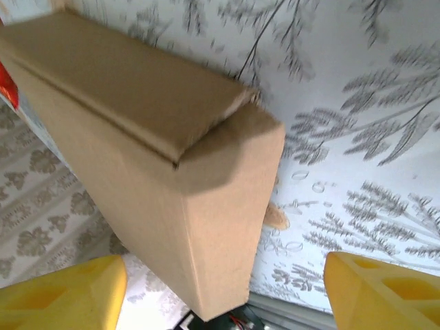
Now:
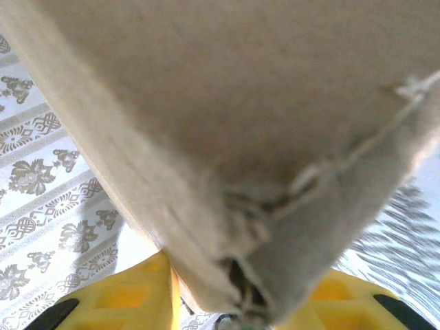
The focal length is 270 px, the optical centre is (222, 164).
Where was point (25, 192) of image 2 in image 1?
[30, 255]
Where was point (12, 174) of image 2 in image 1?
[19, 243]
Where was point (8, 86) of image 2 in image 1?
[9, 179]
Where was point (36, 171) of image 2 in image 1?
[36, 237]
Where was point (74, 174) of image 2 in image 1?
[67, 233]
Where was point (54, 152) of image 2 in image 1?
[49, 219]
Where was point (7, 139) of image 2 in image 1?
[12, 217]
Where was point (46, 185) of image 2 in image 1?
[45, 246]
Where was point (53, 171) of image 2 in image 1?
[50, 234]
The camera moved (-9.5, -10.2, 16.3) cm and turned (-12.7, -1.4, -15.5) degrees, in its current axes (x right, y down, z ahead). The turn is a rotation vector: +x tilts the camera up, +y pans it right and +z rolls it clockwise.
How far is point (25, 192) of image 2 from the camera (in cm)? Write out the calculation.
Same point in image 1: (30, 255)
Lens distortion: small
Without the rotation = (30, 255) rotated by (12.7, 1.4, 15.5) degrees = (36, 141)
Shift in y = 141 - 192 = -51 px
Pixels from centre = 141 - 164 = -23 px
Depth = (focal length * move down - pixels from centre * move ahead) / shift = (270 * (-10.2) - (-23) * 16.3) / (-51) = (-2754 - (-374.9)) / (-51) = -2379.1 / (-51) = 46.6 cm
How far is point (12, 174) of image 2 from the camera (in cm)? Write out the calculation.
Same point in image 1: (19, 243)
Lens distortion: small
Without the rotation = (19, 243) rotated by (12.7, 1.4, 15.5) degrees = (27, 127)
Shift in y = 127 - 174 = -47 px
Pixels from centre = 127 - 164 = -37 px
Depth = (focal length * move down - pixels from centre * move ahead) / shift = (270 * (-10.2) - (-37) * 16.3) / (-47) = (-2754 - (-603.1)) / (-47) = -2150.9 / (-47) = 45.8 cm
